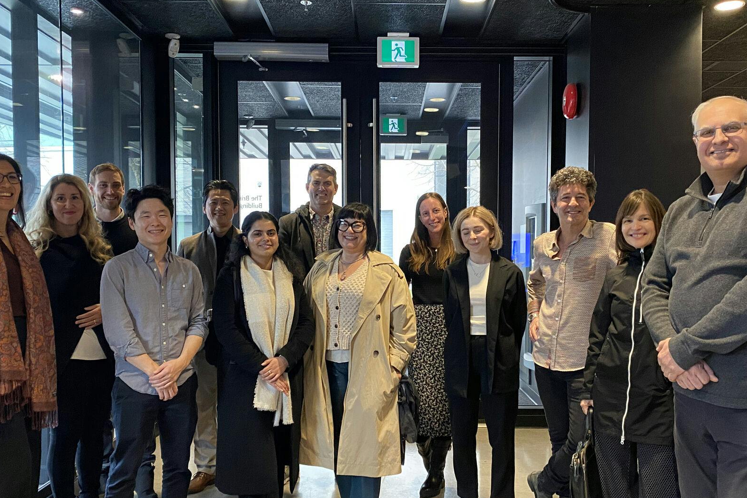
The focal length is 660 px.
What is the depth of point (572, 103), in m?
4.742
